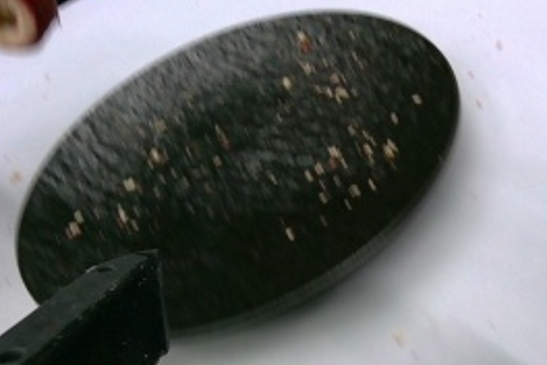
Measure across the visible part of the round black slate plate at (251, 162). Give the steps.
Physical size ≈ 19.6 cm
Edge pixels: (25, 283), (450, 70)
Size in pixels = √((450 − 25)² + (283 − 70)²) = 475 px
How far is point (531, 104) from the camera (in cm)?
20.2
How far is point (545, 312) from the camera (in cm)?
14.2
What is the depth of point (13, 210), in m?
0.254
